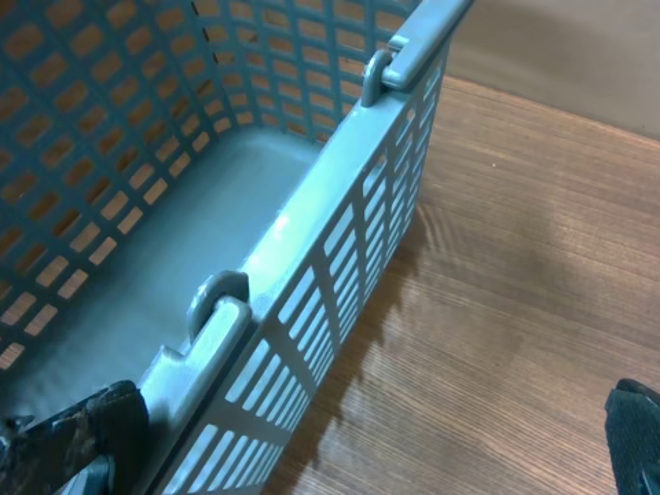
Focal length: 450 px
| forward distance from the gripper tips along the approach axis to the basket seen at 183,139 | 37.6 centimetres. |
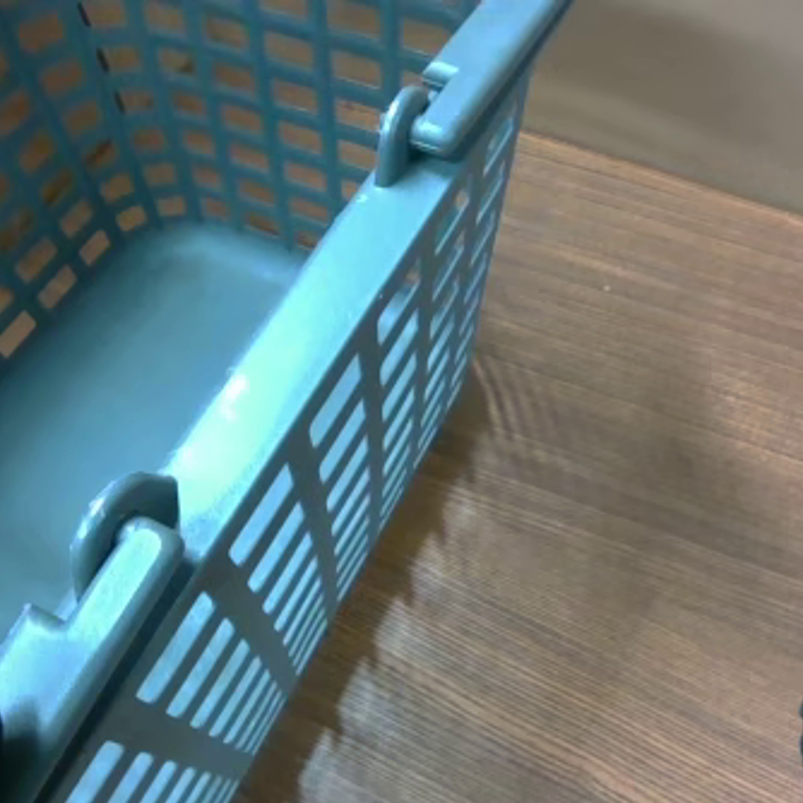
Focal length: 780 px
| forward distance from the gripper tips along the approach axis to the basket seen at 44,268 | 36.1 centimetres. |
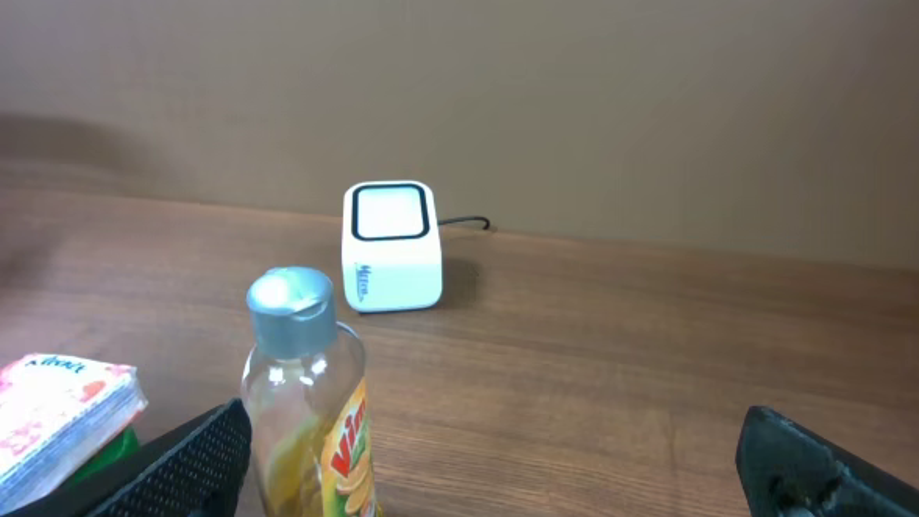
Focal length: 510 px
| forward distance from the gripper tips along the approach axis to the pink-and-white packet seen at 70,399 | 8.9 centimetres. |
